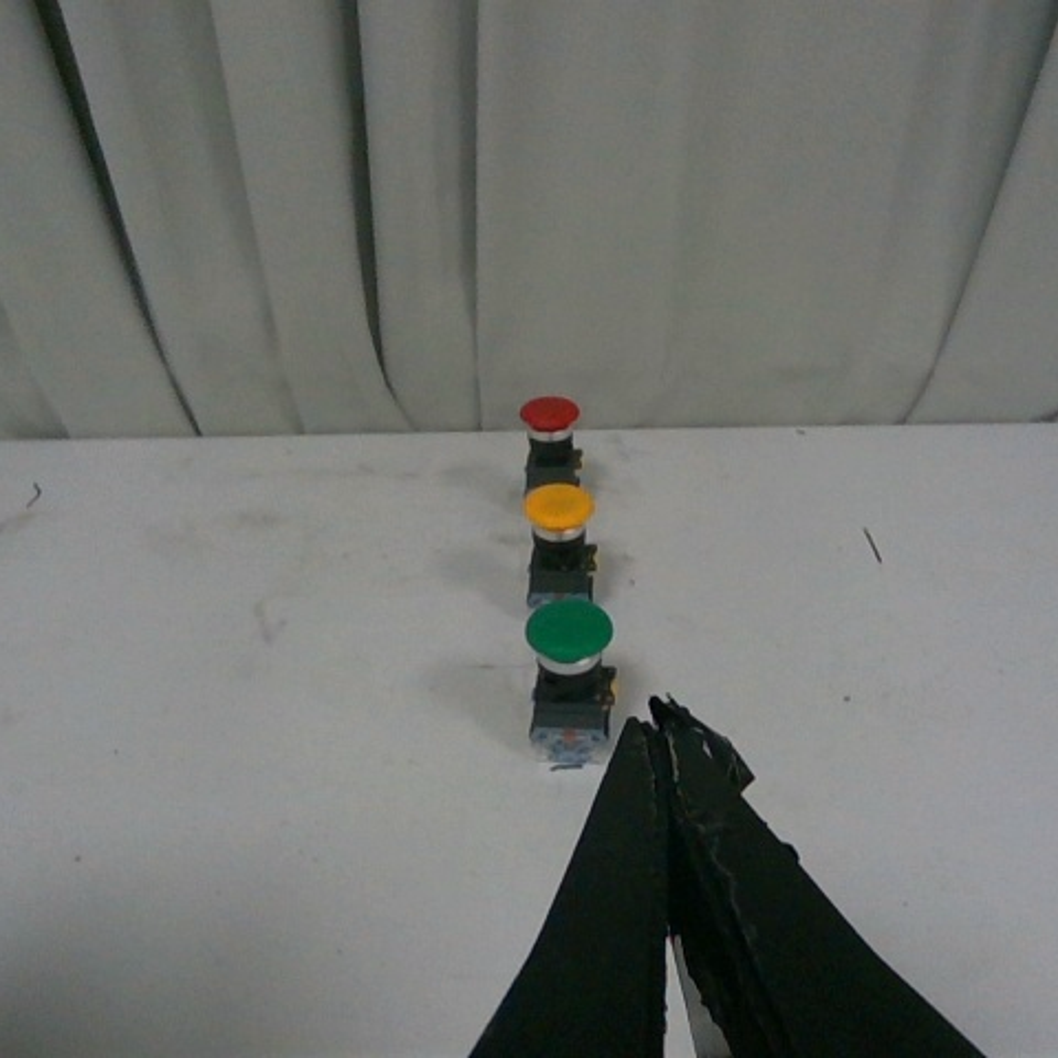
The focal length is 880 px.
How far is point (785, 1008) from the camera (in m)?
0.061
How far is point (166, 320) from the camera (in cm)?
62.4
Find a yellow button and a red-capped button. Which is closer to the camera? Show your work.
Yellow button: pixel (558, 508), depth: about 46.0 cm
Red-capped button: pixel (543, 413), depth: about 55.6 cm
Depths: 46.0 < 55.6
Closer to the camera: yellow button
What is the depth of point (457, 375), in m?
0.656
